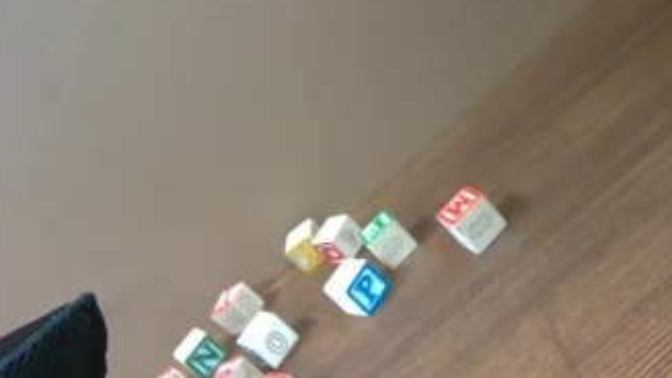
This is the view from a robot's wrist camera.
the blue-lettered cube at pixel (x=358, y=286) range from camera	48.9 centimetres
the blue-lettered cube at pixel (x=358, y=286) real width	4.1 centimetres
